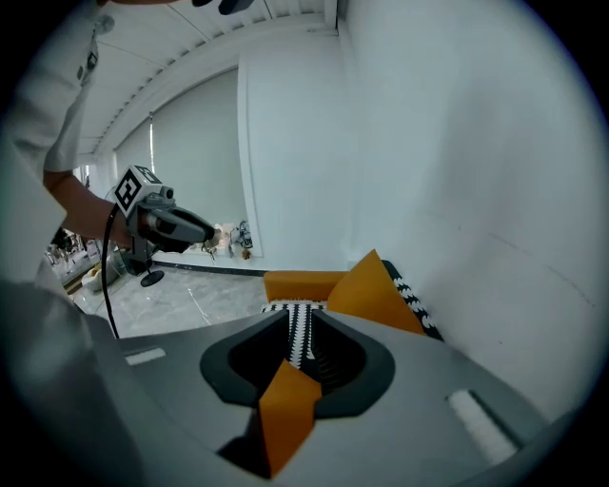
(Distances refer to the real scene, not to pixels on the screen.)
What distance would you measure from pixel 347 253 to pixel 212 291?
5.106ft

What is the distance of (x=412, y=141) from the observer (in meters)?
0.39

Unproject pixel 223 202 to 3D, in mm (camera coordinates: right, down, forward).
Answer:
(-947, -467, 1554)

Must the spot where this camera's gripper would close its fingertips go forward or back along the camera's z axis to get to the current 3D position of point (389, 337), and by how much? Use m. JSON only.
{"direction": "back", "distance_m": 0.045}

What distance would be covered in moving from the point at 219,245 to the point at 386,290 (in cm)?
178.8

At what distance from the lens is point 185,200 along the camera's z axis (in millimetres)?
1606

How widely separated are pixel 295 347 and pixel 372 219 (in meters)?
0.85

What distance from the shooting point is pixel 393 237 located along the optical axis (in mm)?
610

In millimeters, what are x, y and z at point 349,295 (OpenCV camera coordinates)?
(189, 218, 545)

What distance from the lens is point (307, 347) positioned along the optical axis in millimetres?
531

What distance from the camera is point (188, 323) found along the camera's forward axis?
1.02 m

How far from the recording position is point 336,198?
4.033 feet

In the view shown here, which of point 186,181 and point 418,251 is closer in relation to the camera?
point 418,251

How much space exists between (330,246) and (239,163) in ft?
4.28

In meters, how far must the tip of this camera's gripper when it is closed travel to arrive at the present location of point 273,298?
0.80

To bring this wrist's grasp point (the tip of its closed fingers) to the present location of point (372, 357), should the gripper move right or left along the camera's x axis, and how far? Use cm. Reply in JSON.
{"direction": "right", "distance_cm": 3.8}

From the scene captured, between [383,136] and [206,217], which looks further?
[206,217]

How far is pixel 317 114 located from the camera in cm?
98.4

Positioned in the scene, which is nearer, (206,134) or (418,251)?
(418,251)

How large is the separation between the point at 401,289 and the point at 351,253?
0.81m

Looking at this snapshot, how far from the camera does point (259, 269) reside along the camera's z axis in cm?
164.7

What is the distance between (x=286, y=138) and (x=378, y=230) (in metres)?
1.06

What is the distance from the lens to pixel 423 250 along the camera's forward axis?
39.4cm

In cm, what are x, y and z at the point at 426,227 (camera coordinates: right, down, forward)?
(40.0, -4.4, 37.8)

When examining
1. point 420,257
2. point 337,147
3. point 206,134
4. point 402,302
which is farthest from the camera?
point 206,134

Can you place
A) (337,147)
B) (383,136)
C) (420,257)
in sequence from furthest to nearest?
(337,147), (383,136), (420,257)

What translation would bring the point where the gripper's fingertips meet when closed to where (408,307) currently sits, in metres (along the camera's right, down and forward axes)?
(0.305, 0.134, 0.224)
